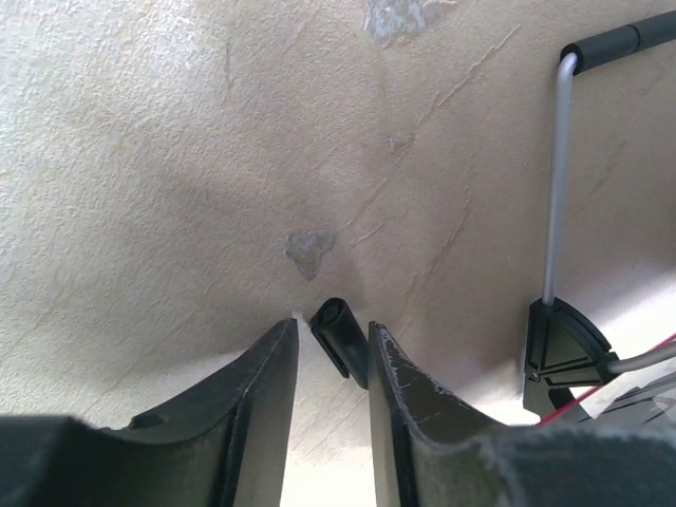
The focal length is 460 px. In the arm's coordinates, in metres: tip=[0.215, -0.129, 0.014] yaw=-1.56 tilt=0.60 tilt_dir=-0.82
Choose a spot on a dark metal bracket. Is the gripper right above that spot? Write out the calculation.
Dark metal bracket: at (569, 354)
Spot straight below the gripper: (328, 329)
Gap right in the picture: about 0.107 m
Gap up in the picture: about -0.035 m
Picture right, in the arm's axes = (cos(yaw), sin(yaw)) = (cos(-1.56), sin(-1.56)) = (0.011, -1.000)
Picture up, in the arm's axes = (-sin(yaw), cos(yaw)) = (1.000, 0.011)
Move = gap right * picture right + gap up * picture up = 0.107 * (0.011, -1.000) + (-0.035) * (1.000, 0.011) = (-0.034, -0.107) m
New position = tip + move = (0.215, -0.129) + (-0.034, -0.107) = (0.181, -0.236) m
Length of the move = sqrt((-0.034)^2 + (-0.107)^2) = 0.112 m
Lined up (within 0.02 m)? 0.112 >= 0.02, so no
